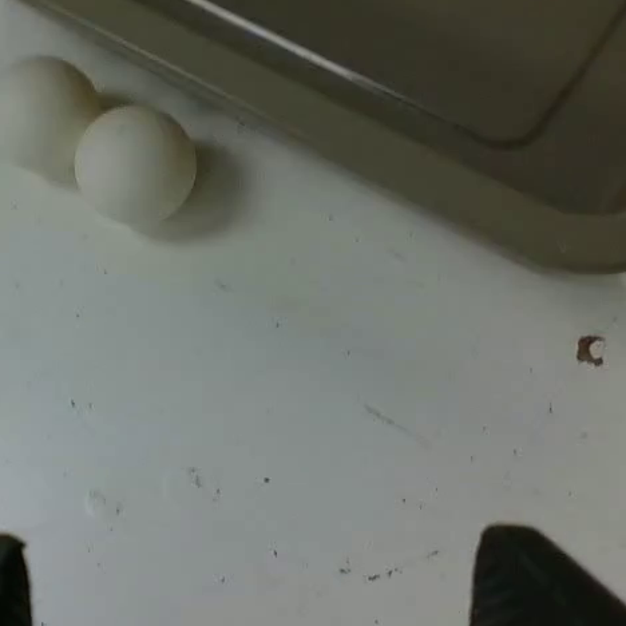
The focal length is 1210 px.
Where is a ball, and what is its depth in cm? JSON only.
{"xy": [135, 159], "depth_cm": 39.1}
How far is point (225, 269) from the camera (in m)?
0.407
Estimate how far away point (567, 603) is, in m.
0.097
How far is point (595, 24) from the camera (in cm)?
42.1
